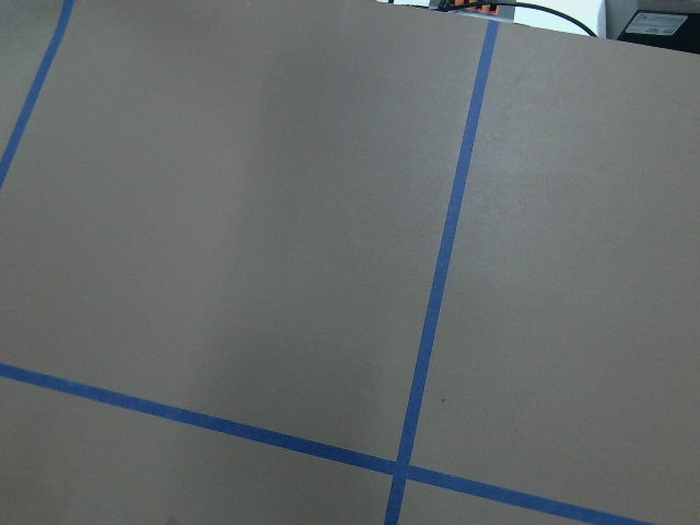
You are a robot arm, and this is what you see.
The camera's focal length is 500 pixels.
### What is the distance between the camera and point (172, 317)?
16 inches

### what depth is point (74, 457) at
15 inches

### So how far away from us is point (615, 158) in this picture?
17 inches

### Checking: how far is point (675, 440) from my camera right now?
15 inches

